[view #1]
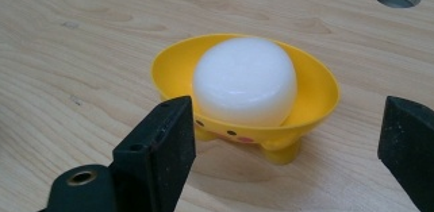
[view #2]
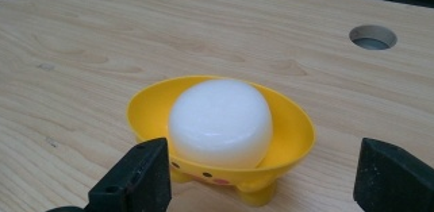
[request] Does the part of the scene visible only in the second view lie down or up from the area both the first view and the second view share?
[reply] up
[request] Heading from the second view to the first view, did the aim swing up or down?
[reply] down
